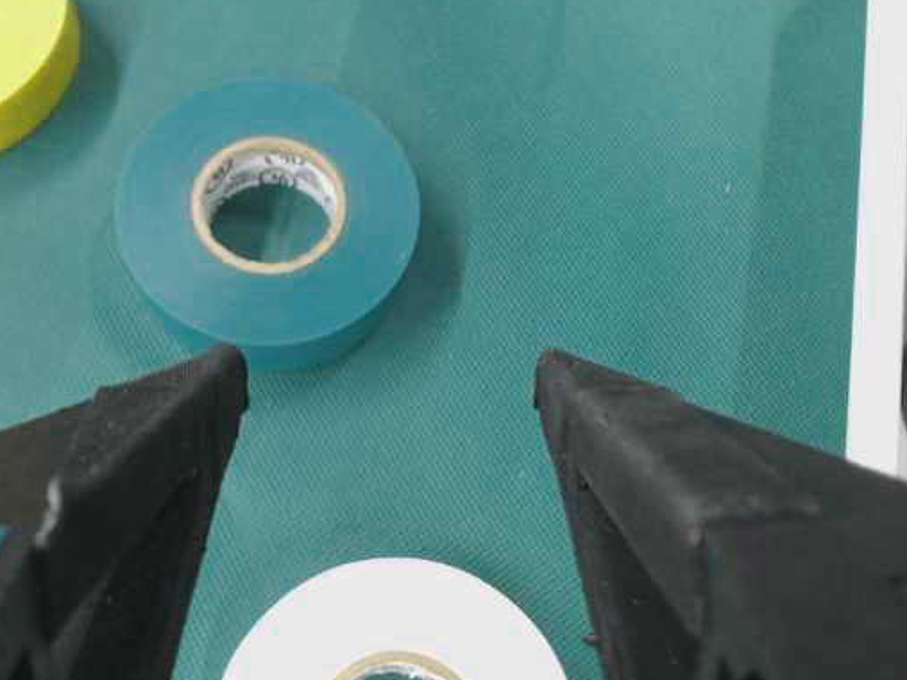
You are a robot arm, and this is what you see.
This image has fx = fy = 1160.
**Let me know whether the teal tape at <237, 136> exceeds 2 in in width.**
Yes.

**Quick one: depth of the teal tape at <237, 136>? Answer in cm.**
About 28.1 cm.

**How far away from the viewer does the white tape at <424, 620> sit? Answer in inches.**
9.5 in from the camera.

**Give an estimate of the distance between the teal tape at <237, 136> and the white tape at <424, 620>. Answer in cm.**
That's roughly 12.3 cm.

